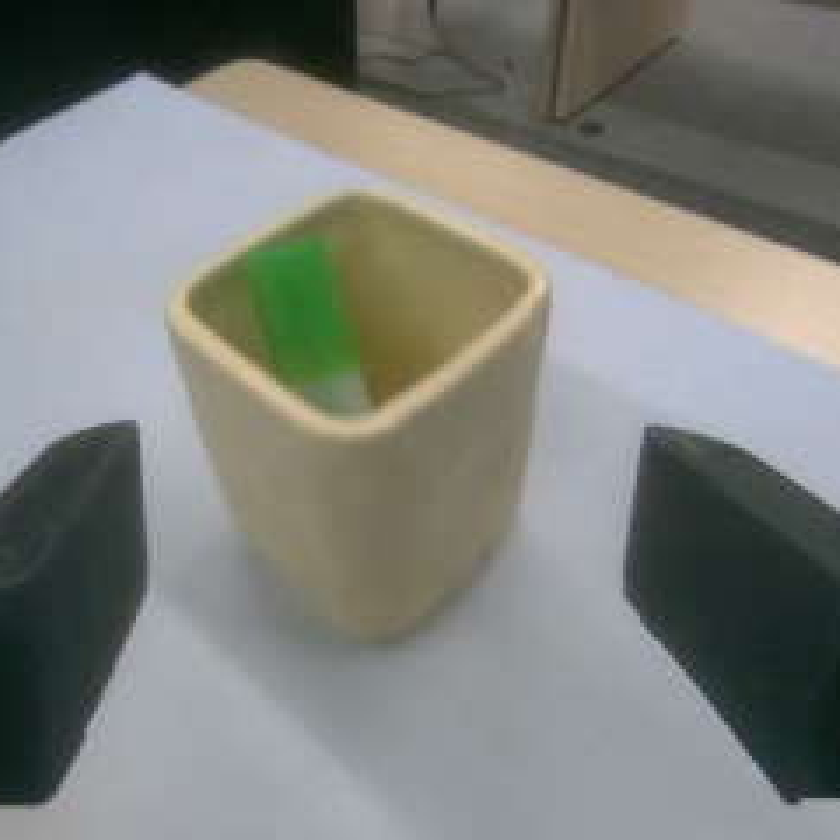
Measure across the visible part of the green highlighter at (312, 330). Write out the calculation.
Real span ≈ 2.3 cm
Edge pixels: (266, 344), (347, 320)
Span in the image = √((347 − 266)² + (344 − 320)²) = 84 px
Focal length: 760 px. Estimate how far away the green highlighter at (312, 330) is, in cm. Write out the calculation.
Distance from the camera = focal length × real span / span in the image = 760 × 2.3 / 84 = 20.8 cm
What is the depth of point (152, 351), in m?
0.36
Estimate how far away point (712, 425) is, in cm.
29.9
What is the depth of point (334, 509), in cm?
19.4
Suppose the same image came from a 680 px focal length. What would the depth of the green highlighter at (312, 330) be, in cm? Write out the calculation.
Distance from the camera = focal length × real span / span in the image = 680 × 2.3 / 84 = 18.6 cm
